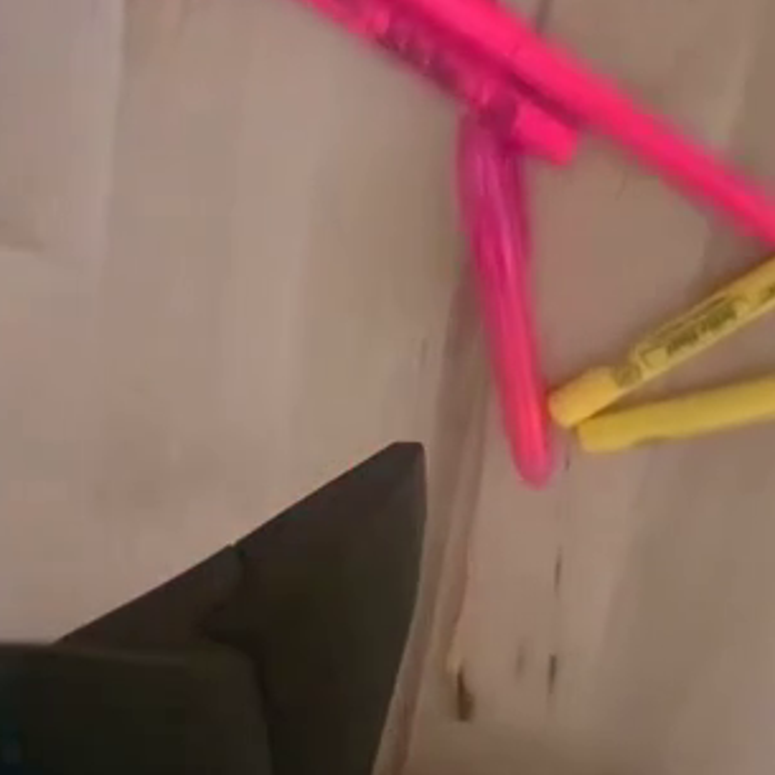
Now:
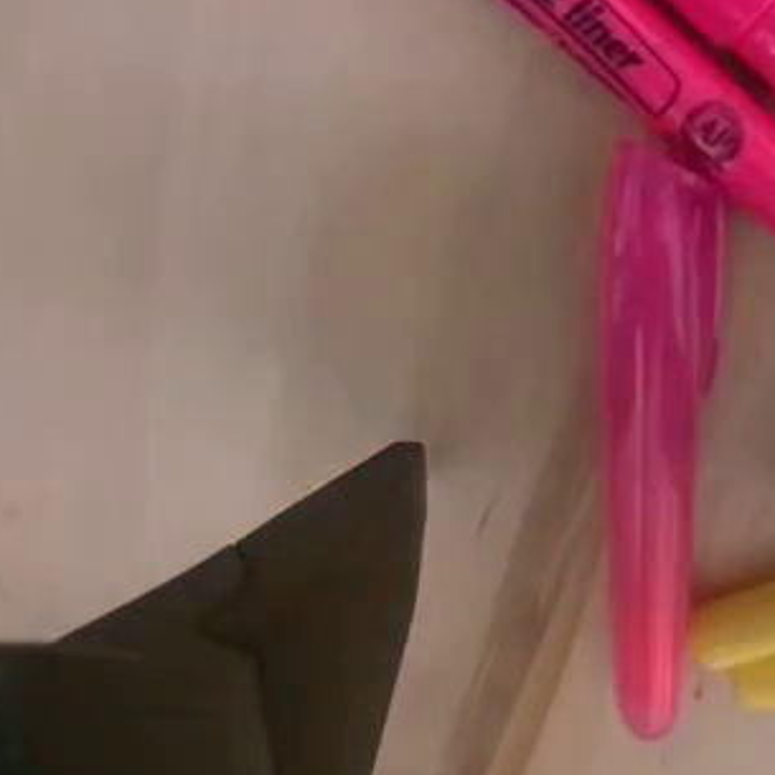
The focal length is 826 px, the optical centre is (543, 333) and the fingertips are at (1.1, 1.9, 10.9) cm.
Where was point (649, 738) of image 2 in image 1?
[541, 488]
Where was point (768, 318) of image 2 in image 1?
[555, 215]
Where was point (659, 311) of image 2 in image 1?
[494, 224]
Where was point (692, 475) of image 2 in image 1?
[531, 319]
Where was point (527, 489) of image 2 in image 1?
[443, 331]
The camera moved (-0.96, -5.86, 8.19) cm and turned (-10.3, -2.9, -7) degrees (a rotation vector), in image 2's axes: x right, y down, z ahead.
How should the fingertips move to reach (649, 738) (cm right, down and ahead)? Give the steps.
Same point in image 1: (541, 488)
Lens distortion: small
With the camera's turn undone = (541, 488) rotated by (10.3, 2.9, 7) degrees = (573, 339)
Shift in y = 339 − 738 = -399 px
Pixels from centre = 339 − 333 = 6 px
Depth = (focal length × move down − pixels from centre × move ahead) ÷ shift = (826 × (-5.86) − 6 × 8.19) ÷ (-399) = (-4840.36 − 49.14) ÷ (-399) = -4889.5 ÷ (-399) = 12.3 cm
Right of the camera = (x − centre x) × depth ÷ focal length = (649 − 543) × 12.3 ÷ 826 = 1.6 cm
Down from the camera = (y − centre y) × depth ÷ focal length = (738 − 333) × 12.3 ÷ 826 = 6.0 cm
Offset = (right, down, depth) − fingertips = (1.6, 6.0, 12.3) − (1.1, 1.9, 10.9) = (0.5, 4.1, 1.4) cm
Between the fingers? no
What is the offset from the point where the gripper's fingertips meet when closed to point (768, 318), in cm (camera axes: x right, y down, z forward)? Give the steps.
Same point in image 1: (555, 215)
Lens distortion: small
With the camera's turn undone = (555, 215) rotated by (10.3, 2.9, 7) degrees = (623, 63)
Shift in y = 63 − 318 = -255 px
Pixels from centre = 63 − 333 = -270 px
Depth = (focal length × move down − pixels from centre × move ahead) ÷ shift = (826 × (-5.86) − (-270) × 8.19) ÷ (-255) = (-4840.36 − (-2211.3)) ÷ (-255) = -2629.06 ÷ (-255) = 10.3 cm
Right of the camera = (x − centre x) × depth ÷ focal length = (768 − 543) × 10.3 ÷ 826 = 2.8 cm
Down from the camera = (y − centre y) × depth ÷ focal length = (318 − 333) × 10.3 ÷ 826 = -0.2 cm
Offset = (right, down, depth) − fingertips = (2.8, -0.2, 10.3) − (1.1, 1.9, 10.9) = (1.7, -2.1, -0.6) cm
Between the fingers? no
